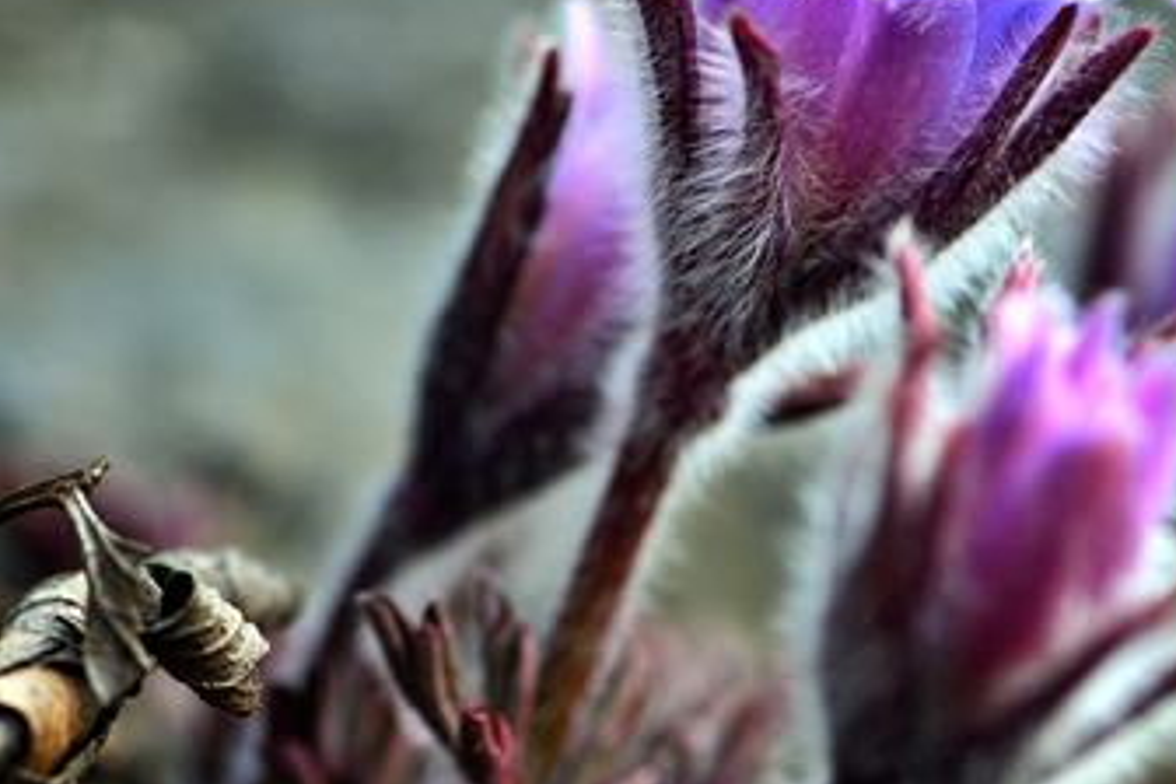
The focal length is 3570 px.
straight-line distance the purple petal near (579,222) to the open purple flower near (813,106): 27 millimetres
